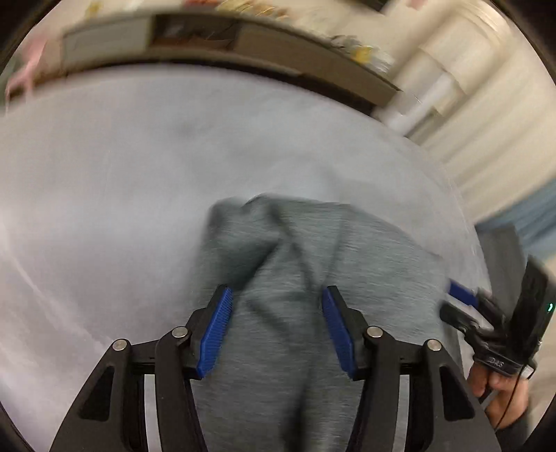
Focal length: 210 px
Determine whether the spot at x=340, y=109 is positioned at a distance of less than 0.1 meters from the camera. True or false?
false
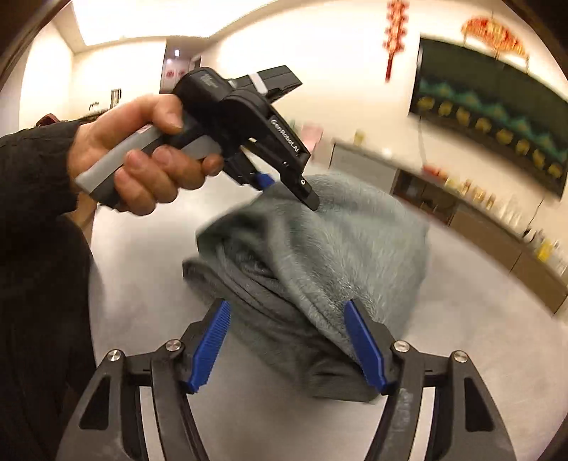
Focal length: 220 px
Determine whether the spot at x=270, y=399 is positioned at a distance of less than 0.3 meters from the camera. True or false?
true
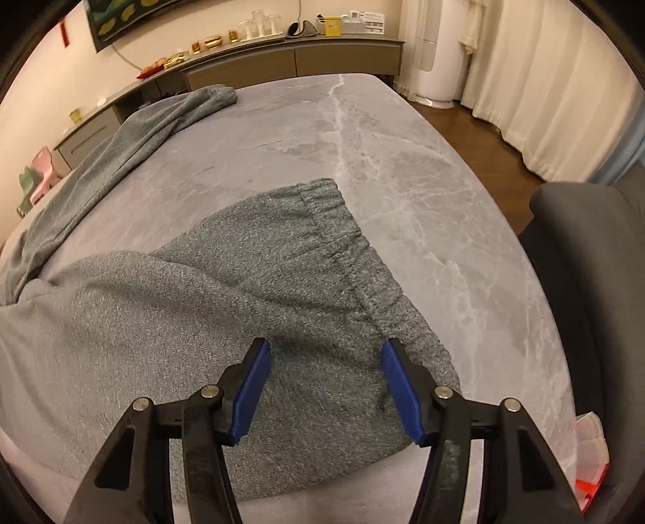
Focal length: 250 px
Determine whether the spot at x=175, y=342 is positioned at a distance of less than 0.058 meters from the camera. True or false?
false
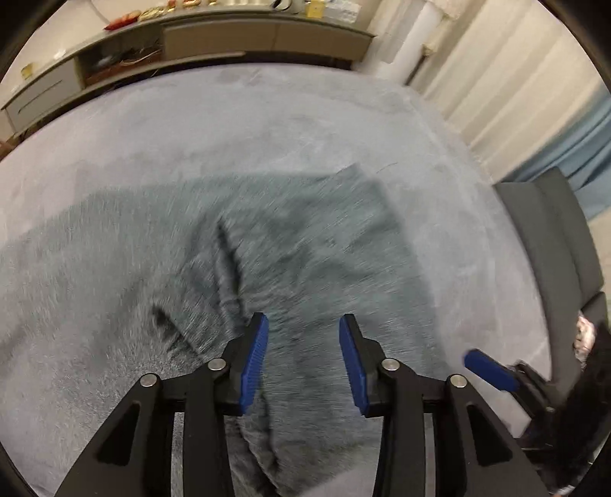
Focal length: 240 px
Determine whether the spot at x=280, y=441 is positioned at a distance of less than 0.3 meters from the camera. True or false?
true
